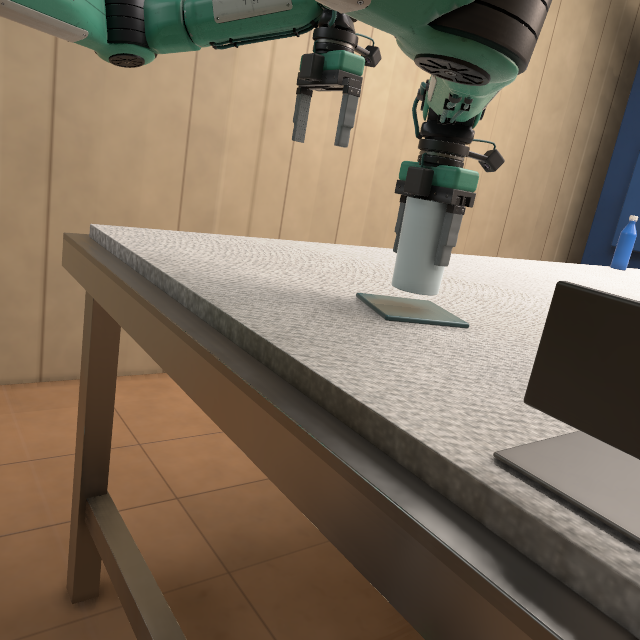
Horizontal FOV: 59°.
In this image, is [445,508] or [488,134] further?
[488,134]

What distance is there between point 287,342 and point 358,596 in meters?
1.151

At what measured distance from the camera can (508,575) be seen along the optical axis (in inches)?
12.84

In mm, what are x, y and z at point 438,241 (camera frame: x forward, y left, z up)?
(777, -164, 109)

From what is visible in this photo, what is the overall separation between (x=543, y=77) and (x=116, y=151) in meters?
2.797

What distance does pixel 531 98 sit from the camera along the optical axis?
3.639 m

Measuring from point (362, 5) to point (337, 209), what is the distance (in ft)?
8.840

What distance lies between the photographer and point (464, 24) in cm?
36.1

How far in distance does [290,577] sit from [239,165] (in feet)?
5.954

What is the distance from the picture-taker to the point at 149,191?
2.411 m

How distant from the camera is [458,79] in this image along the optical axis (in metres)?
0.433

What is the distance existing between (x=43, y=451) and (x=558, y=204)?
3764mm

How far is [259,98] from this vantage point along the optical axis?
2570 millimetres

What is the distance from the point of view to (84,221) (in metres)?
2.297

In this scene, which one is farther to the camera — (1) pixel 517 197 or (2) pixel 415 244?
(1) pixel 517 197

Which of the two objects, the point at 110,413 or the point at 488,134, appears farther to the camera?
the point at 488,134

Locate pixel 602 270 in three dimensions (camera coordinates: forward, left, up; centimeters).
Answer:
(212.9, -107.1, 18.8)

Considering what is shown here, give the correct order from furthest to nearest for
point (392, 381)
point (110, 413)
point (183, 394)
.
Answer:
point (183, 394)
point (110, 413)
point (392, 381)

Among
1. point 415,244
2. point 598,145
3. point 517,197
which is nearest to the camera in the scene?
point 415,244

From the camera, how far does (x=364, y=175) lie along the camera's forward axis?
3.050 meters

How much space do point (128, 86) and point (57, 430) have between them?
136.0cm

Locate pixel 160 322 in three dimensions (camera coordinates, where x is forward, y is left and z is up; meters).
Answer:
(0.719, 0.204, -0.003)

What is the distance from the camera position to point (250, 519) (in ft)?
5.665
